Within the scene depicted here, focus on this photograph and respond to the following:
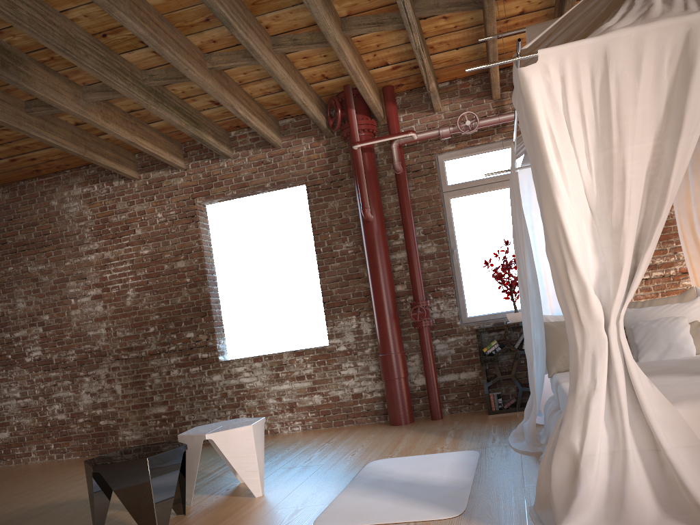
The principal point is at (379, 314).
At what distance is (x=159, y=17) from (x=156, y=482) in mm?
3233

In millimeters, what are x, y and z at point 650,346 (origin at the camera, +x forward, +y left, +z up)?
(4151, -1863, -217)

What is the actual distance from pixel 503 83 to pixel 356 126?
155cm

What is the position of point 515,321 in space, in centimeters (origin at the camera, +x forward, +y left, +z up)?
(582, -131, -7)

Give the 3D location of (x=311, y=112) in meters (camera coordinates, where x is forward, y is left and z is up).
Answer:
(5.75, 0.66, 1.93)

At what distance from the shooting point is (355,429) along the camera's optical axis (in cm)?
616

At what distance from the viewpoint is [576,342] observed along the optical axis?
103 inches

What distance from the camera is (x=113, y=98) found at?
18.1 ft

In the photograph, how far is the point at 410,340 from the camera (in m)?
6.28

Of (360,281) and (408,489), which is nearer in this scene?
(408,489)

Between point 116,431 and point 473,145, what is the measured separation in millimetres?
5130

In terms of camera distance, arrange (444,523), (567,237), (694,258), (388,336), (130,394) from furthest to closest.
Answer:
(130,394)
(388,336)
(694,258)
(444,523)
(567,237)

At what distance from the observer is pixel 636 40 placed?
249 cm

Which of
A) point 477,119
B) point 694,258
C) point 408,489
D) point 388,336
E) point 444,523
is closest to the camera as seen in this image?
point 444,523

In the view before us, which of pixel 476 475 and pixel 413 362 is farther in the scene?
pixel 413 362

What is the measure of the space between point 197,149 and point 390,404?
3.56 metres

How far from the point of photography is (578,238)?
8.35ft

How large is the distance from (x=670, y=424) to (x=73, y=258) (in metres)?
6.74

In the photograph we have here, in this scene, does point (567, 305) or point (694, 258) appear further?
point (694, 258)

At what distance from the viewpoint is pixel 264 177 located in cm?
659

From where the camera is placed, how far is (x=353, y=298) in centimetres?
641

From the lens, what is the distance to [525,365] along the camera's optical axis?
6044 mm

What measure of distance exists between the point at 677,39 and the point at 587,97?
406 mm
